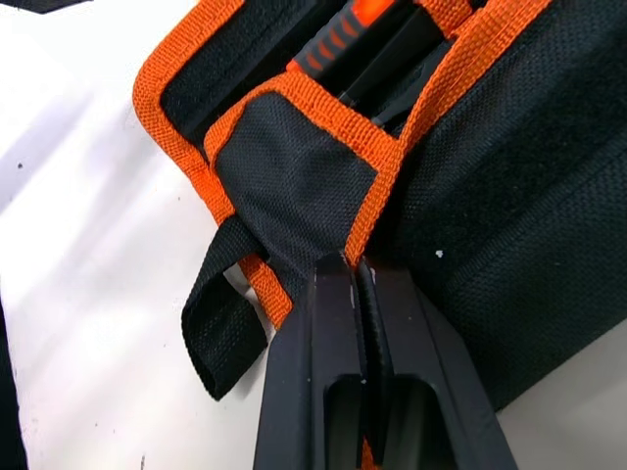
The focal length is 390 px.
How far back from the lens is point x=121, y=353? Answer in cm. 13.5 cm
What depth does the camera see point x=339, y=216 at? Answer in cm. 9.7 cm
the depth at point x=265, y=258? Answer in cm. 11.9 cm
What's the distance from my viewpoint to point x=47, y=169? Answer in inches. 8.2 in
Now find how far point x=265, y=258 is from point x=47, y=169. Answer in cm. 16.5 cm
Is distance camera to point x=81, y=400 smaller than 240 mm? Yes
